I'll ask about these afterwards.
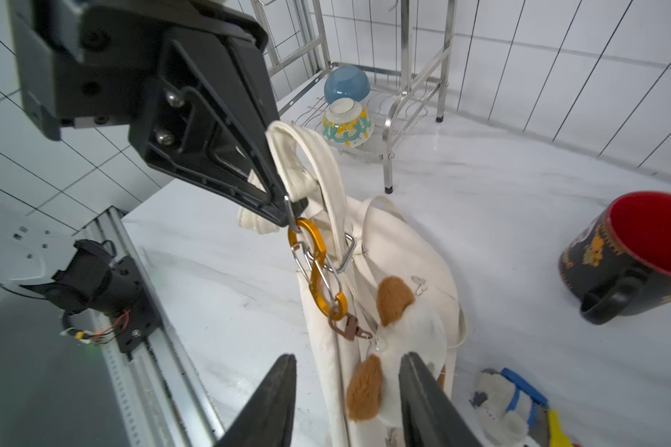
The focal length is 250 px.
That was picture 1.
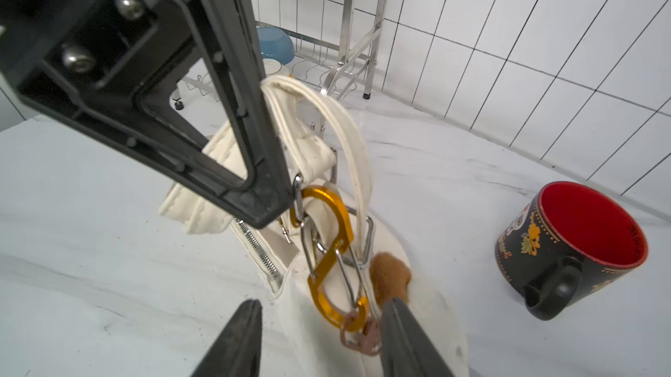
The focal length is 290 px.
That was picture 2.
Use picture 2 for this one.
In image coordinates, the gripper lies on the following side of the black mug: left.
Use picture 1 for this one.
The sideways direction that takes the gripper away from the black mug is left.
